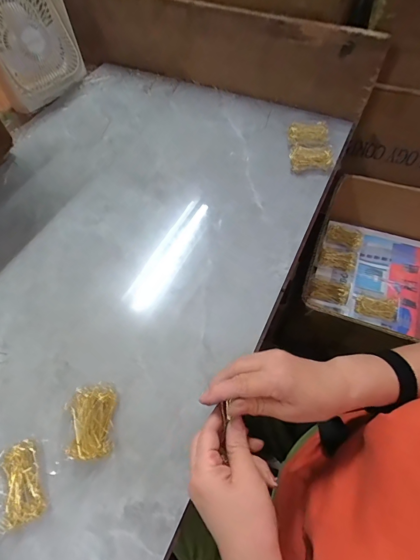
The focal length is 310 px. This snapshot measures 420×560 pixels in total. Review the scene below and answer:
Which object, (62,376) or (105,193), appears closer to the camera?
(62,376)

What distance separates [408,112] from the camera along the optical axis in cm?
66.5

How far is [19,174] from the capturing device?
574 mm

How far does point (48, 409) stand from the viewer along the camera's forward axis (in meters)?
0.354

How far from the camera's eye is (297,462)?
0.407 m

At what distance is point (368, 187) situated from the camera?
25.89 inches

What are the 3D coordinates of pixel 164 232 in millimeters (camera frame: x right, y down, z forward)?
(-71, -74, 489)

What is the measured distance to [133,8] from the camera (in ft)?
2.123

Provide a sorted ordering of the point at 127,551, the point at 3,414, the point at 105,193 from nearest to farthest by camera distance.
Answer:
1. the point at 127,551
2. the point at 3,414
3. the point at 105,193

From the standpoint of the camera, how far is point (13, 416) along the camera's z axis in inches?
13.90

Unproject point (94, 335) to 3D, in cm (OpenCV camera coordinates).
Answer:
(-14.6, 7.0, 39.7)

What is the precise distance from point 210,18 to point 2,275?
23.97 inches

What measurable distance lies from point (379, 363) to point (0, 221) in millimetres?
574

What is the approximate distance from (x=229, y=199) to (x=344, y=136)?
0.895 ft

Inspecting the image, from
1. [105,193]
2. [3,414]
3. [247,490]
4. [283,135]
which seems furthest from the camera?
[283,135]

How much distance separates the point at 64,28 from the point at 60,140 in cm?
28.1

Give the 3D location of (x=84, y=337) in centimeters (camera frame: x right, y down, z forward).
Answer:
(-15.9, 7.3, 39.7)

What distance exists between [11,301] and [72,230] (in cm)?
13.4

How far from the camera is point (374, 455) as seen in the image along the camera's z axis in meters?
0.268

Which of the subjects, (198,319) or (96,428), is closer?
(96,428)

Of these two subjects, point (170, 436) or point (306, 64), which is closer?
point (170, 436)

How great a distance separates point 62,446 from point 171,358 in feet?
0.474

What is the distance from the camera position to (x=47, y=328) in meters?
0.407
